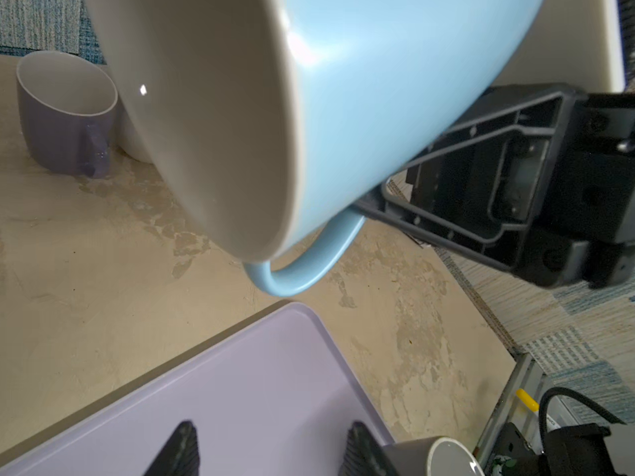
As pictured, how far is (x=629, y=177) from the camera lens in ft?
0.415

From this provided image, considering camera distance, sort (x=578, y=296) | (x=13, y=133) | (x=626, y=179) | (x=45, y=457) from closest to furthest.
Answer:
(x=626, y=179)
(x=45, y=457)
(x=13, y=133)
(x=578, y=296)

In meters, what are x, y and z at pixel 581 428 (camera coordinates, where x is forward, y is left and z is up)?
(0.405, -0.286, -0.197)

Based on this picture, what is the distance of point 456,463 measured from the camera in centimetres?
30.3

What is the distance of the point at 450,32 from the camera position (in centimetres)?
6.9

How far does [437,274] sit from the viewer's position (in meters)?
0.693

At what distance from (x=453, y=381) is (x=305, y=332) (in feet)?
0.896

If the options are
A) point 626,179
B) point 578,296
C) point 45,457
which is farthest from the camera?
point 578,296

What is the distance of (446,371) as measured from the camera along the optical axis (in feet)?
1.795

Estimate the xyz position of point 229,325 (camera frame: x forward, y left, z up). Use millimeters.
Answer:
(368, 102, -93)

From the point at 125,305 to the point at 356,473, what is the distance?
1.015ft

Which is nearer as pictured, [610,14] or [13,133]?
[610,14]

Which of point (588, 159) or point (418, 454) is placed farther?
point (418, 454)

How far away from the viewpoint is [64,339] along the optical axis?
26.7 centimetres

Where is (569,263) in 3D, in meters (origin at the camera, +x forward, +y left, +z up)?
(0.135, -0.091, -0.009)

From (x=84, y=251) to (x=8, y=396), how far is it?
13.5 centimetres

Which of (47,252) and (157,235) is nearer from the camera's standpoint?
(47,252)

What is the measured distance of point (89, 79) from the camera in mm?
343

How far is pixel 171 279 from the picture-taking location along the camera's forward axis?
356 millimetres

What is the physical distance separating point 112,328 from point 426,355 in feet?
1.458

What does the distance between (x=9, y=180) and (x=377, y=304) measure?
491 mm

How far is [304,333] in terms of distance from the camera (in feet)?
1.376

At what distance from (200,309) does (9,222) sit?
0.656ft
